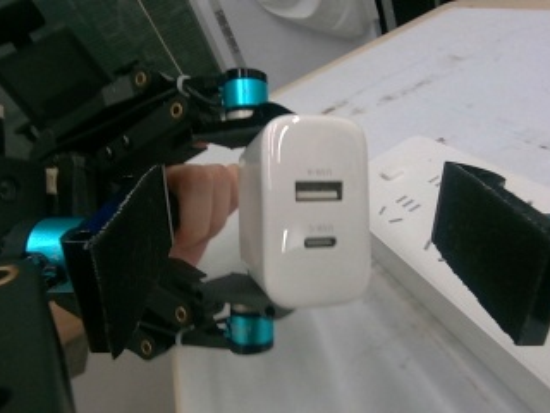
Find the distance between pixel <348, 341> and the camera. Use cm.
It's 20.7 cm away.
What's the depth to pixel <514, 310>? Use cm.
7.9 cm.
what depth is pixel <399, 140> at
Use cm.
About 34.5 cm.
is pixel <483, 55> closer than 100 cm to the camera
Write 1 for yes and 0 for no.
1
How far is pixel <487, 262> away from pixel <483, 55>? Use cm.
I get 41.1 cm.
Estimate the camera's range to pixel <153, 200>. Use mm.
Somewhere near 97 mm.
